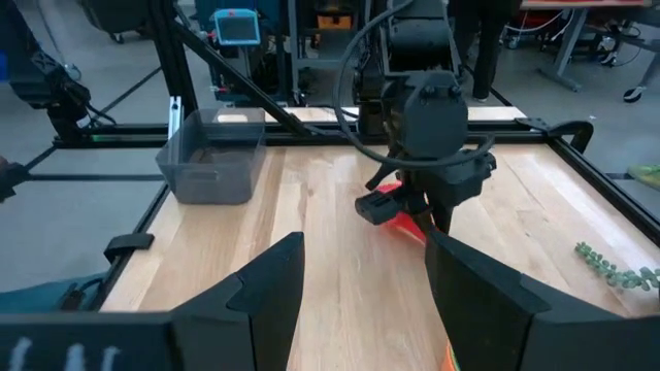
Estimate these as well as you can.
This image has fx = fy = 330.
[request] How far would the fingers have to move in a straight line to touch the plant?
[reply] Around 17.4 inches to the plant.
